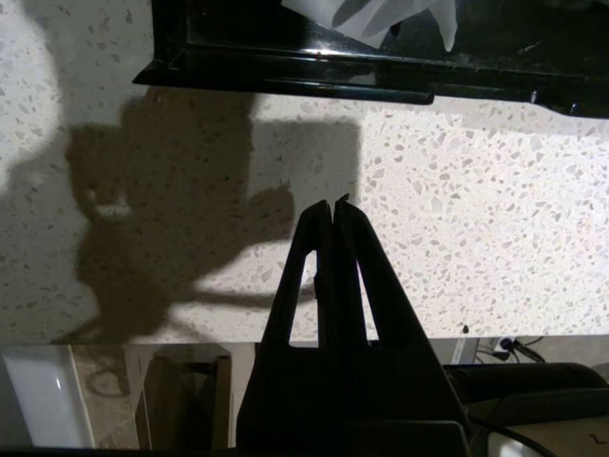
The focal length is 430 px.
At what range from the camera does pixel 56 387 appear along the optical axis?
1.738ft

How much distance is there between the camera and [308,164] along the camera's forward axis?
0.609 ft

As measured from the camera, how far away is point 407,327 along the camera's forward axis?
0.091 metres

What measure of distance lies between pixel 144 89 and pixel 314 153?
72 millimetres

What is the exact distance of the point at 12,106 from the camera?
15.9cm

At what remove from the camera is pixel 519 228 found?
213mm

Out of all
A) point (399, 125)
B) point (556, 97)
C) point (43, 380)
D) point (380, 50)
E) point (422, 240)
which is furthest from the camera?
point (43, 380)

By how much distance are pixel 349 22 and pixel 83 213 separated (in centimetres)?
13.3

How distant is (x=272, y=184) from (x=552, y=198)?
136 mm

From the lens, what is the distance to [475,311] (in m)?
0.235

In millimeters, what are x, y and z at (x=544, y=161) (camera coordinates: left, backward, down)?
(-111, -199, -31)

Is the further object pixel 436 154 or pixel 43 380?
pixel 43 380

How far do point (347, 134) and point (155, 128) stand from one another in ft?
0.258

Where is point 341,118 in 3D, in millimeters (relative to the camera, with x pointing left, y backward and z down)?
(-15, -178, -46)

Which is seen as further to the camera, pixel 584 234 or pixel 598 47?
pixel 584 234

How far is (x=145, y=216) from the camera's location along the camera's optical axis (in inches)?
7.34

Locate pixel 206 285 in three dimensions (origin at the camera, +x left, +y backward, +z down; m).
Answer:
(0.048, -0.207, 0.028)

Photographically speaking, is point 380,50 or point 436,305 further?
point 436,305

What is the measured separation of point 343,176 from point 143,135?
8.5 cm

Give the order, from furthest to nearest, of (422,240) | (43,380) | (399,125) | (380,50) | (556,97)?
1. (43,380)
2. (422,240)
3. (399,125)
4. (380,50)
5. (556,97)

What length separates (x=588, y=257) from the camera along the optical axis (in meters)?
0.227

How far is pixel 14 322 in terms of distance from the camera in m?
0.202

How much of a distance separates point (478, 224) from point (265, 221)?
0.342 feet
